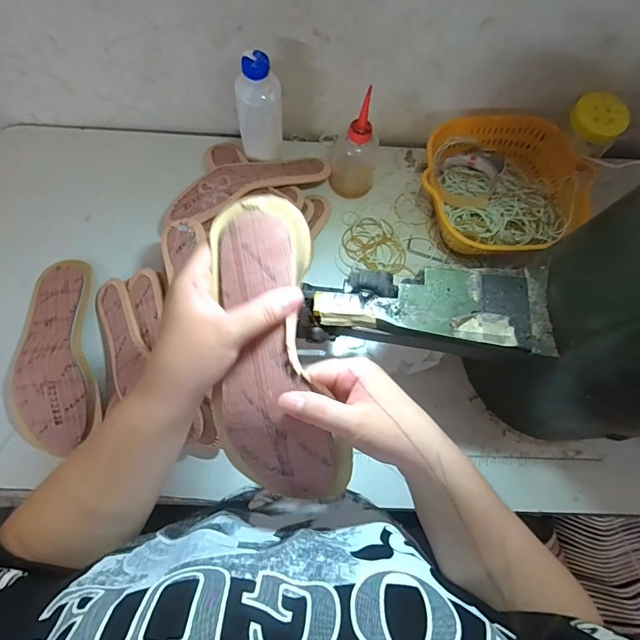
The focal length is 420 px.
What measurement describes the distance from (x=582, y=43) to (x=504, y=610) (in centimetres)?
60.0

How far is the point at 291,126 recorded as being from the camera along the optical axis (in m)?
0.629

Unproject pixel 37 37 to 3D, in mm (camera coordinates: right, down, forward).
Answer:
(-336, -336, 495)

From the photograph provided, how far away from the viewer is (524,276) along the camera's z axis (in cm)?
40.3

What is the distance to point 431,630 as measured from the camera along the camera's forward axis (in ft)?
0.714

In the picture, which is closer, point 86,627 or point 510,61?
point 86,627

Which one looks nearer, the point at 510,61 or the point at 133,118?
the point at 510,61

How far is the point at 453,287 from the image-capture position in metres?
0.391

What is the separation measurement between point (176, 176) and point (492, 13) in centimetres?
45.1

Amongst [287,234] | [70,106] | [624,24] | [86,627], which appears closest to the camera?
[86,627]

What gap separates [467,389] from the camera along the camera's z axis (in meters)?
0.548

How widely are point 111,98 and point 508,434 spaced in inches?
28.06

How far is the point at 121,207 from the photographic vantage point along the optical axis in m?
0.605

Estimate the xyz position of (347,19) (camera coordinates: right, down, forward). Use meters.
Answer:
(0.031, -0.340, 0.472)

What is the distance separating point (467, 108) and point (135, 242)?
0.510 meters

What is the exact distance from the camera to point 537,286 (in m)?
0.396

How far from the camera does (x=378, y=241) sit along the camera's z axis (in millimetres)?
598

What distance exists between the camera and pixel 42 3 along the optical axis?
0.458 metres

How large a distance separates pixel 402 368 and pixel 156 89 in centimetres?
51.0

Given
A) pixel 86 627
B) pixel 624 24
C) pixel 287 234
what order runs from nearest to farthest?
1. pixel 86 627
2. pixel 287 234
3. pixel 624 24

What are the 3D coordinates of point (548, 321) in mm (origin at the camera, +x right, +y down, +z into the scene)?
(211, 2, 385)

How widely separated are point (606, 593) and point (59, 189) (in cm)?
130.7
